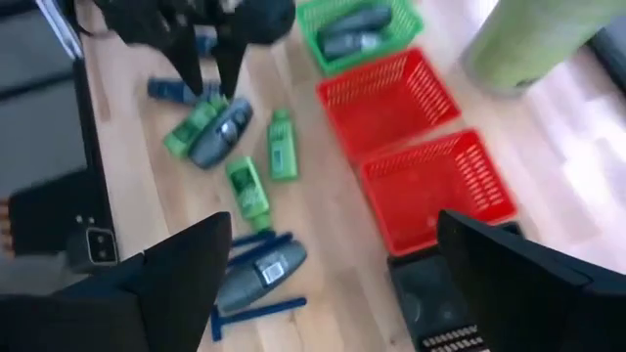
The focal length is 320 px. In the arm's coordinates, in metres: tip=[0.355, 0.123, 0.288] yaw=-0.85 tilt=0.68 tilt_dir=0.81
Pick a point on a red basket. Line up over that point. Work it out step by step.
Red basket: at (387, 101)
Going straight down, the gripper lands at: (338, 266)
Error right in the image ≈ 0.076 m
Error up in the image ≈ 0.226 m
Image right, in the arm's axes = (cos(yaw), sin(yaw)) = (cos(-0.85), sin(-0.85)) = (0.660, -0.751)
Image up, in the arm's axes = (-sin(yaw), cos(yaw)) = (0.751, 0.660)
Move = error right * image right + error up * image up = 0.076 * (0.660, -0.751) + 0.226 * (0.751, 0.660) = (0.220, 0.092) m
Goal = tip + move = (0.355, 0.123) + (0.220, 0.092) = (0.575, 0.215) m
Length of the move = sqrt(0.220^2 + 0.092^2) = 0.238 m
Lined up already (within 0.02 m)? 0.238 >= 0.02, so no
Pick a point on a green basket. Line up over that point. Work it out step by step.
Green basket: at (323, 16)
Going straight down, the gripper lands at: (338, 266)
Error right in the image ≈ -0.013 m
Error up in the image ≈ 0.346 m
Image right, in the arm's axes = (cos(yaw), sin(yaw)) = (cos(-0.85), sin(-0.85)) = (0.660, -0.751)
Image up, in the arm's axes = (-sin(yaw), cos(yaw)) = (0.751, 0.660)
Move = error right * image right + error up * image up = -0.013 * (0.660, -0.751) + 0.346 * (0.751, 0.660) = (0.251, 0.238) m
Goal = tip + move = (0.355, 0.123) + (0.251, 0.238) = (0.606, 0.361) m
Length of the move = sqrt(0.251^2 + 0.238^2) = 0.346 m
Lined up already (within 0.02 m)? 0.346 >= 0.02, so no
